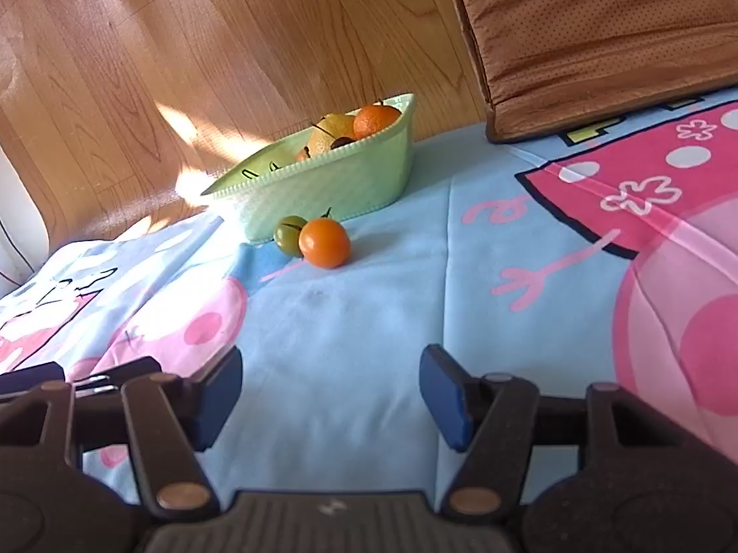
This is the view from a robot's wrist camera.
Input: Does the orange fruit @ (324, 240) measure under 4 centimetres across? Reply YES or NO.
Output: YES
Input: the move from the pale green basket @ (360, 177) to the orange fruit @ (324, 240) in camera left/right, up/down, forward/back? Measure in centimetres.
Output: left 2.5 centimetres / down 4.3 centimetres / back 5.0 centimetres
